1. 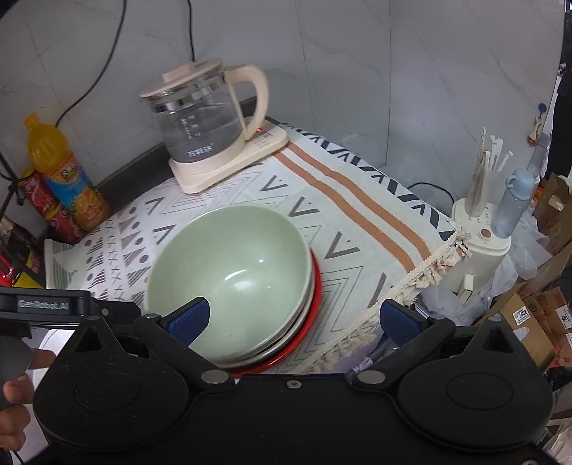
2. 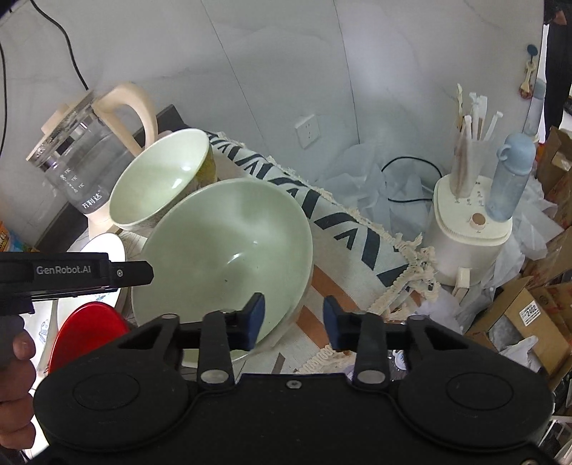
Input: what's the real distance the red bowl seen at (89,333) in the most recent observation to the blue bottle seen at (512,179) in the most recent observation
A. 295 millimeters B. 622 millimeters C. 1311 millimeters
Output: B. 622 millimeters
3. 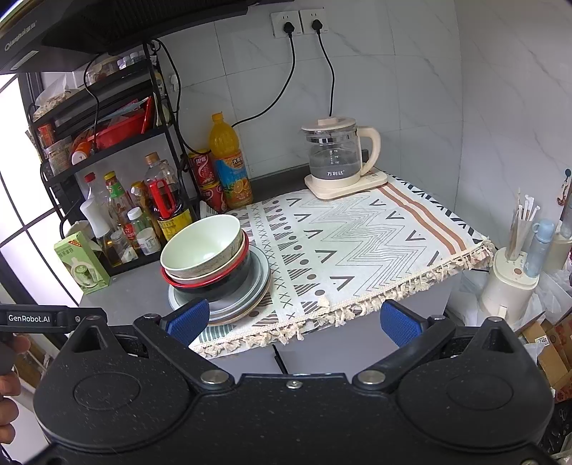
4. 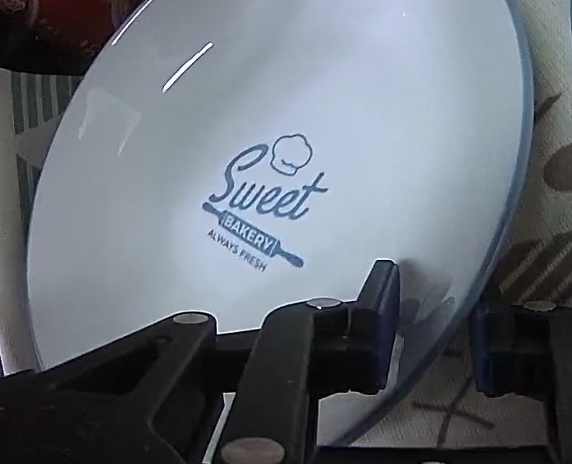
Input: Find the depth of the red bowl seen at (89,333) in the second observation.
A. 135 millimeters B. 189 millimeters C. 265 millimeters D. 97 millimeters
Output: B. 189 millimeters
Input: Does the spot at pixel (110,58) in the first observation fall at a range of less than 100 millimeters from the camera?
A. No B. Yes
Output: A. No
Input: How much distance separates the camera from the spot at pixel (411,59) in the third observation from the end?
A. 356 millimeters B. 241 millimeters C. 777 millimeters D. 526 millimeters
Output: D. 526 millimeters
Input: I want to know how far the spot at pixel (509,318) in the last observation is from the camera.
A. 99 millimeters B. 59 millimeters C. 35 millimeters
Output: A. 99 millimeters
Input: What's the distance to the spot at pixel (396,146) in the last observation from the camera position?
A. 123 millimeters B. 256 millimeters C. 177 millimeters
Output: C. 177 millimeters
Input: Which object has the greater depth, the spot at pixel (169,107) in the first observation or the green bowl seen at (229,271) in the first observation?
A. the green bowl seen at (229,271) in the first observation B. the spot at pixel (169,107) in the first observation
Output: B. the spot at pixel (169,107) in the first observation
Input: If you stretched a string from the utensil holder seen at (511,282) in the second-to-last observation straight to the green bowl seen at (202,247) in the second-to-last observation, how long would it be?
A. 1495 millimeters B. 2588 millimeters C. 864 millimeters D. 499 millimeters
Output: C. 864 millimeters
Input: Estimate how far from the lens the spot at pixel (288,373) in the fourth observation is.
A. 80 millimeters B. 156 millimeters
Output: A. 80 millimeters
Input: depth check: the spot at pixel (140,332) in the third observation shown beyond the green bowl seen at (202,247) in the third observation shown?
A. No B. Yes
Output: A. No
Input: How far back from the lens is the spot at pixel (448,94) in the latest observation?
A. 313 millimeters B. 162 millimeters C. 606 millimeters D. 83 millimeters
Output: B. 162 millimeters
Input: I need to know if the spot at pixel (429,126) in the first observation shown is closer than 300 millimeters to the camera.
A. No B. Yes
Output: A. No
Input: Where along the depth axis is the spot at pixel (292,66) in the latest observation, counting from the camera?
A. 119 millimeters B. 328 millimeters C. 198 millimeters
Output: C. 198 millimeters
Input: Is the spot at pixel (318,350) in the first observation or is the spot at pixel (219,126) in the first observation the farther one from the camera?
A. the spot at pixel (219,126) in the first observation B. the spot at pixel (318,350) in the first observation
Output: A. the spot at pixel (219,126) in the first observation
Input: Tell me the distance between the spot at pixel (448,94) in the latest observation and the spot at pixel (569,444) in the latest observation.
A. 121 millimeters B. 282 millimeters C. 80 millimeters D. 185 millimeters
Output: A. 121 millimeters
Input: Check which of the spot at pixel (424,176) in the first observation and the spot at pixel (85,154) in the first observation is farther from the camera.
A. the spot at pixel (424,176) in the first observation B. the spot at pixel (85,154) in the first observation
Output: A. the spot at pixel (424,176) in the first observation
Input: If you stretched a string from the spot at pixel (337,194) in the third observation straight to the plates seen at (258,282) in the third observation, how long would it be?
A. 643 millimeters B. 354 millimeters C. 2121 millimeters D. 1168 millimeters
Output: B. 354 millimeters
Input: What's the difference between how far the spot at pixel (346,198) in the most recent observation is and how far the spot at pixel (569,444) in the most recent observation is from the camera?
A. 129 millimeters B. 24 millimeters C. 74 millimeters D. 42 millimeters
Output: A. 129 millimeters
